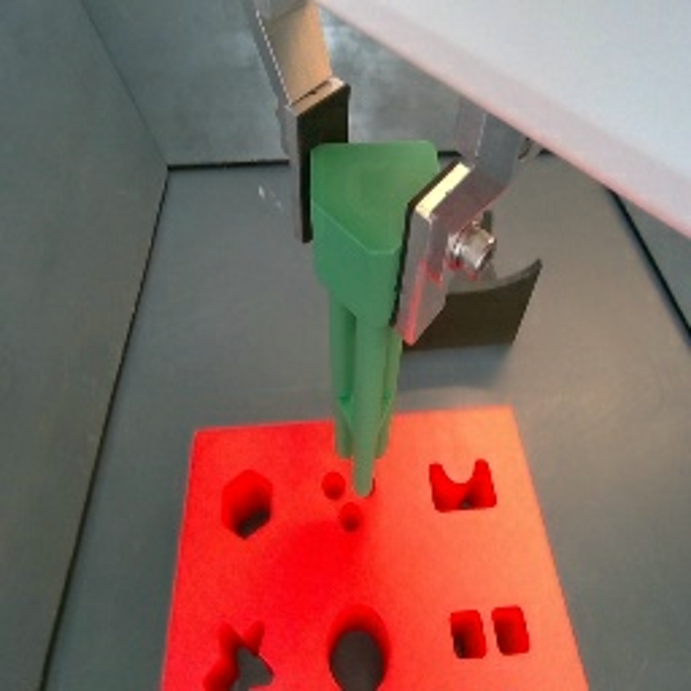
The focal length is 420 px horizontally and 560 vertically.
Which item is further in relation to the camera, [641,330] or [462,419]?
[641,330]

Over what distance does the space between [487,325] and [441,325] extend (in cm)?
4.3

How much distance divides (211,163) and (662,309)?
521 mm

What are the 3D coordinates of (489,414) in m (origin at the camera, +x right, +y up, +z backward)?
(0.109, -0.035, -0.303)

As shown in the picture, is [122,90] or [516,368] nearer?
[516,368]

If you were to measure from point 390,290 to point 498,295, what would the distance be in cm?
25.7

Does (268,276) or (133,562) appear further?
(268,276)

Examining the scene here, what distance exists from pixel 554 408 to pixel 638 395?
0.077 meters

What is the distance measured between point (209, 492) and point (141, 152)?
14.19 inches

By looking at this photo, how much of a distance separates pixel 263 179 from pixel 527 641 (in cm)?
44.6

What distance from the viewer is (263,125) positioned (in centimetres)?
52.0

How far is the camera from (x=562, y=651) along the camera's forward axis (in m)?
0.231

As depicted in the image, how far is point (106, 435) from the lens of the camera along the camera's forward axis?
0.355 m

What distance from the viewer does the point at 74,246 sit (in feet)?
1.236

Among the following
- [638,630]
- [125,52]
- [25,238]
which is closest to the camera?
[638,630]

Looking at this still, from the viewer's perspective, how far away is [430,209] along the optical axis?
0.351ft

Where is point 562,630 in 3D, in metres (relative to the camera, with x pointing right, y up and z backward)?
(0.127, -0.119, -0.236)

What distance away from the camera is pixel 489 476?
283mm

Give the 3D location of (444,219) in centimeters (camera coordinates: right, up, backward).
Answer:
(2.7, 2.4, -10.7)

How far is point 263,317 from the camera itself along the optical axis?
0.415 meters

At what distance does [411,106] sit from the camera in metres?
0.512

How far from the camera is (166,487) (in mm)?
333

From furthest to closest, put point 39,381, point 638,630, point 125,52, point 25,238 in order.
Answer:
point 125,52, point 25,238, point 39,381, point 638,630
